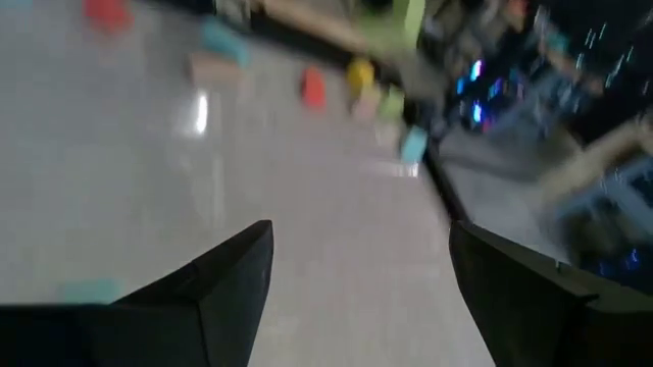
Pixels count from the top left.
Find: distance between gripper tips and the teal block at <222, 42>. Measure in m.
It's 0.383 m.
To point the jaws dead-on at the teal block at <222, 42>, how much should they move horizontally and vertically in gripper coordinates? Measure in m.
The gripper should go 0.139 m left and 0.074 m up.
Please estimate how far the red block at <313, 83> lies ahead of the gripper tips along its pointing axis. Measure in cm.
39.4 cm.
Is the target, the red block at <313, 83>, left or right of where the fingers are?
Easy: left.
